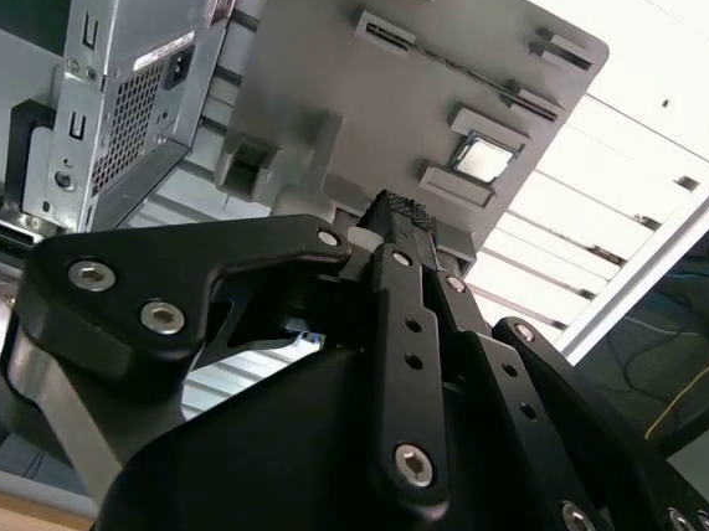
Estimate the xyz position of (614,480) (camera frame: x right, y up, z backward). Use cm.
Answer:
(4.9, -4.1, -9.2)

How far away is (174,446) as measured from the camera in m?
0.062

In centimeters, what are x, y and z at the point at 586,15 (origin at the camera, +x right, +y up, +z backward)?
(15.0, 16.2, -30.7)

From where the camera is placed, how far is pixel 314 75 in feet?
1.090

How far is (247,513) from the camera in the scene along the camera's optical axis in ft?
0.193

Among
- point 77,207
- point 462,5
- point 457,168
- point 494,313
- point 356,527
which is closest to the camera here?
point 356,527

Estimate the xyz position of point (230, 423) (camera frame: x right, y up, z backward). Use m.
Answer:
(-0.017, -0.022, -0.069)

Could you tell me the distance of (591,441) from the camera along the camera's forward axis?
0.099 metres

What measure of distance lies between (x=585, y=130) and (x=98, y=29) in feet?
1.032

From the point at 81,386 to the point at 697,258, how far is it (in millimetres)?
1495

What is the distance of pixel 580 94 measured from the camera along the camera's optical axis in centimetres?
32.8

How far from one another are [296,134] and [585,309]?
0.975ft

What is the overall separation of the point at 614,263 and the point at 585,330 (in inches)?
2.91

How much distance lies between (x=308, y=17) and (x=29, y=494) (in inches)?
40.57

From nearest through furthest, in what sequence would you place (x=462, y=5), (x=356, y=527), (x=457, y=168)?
(x=356, y=527) < (x=462, y=5) < (x=457, y=168)

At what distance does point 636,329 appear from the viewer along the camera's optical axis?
4.875ft

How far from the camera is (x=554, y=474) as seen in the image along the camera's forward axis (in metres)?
0.075

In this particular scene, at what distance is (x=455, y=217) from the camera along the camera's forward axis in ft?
1.265

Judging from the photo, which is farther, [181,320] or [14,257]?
[14,257]

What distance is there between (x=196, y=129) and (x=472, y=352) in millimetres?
320

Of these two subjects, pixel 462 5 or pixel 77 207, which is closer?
pixel 77 207

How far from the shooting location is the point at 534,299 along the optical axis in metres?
0.436
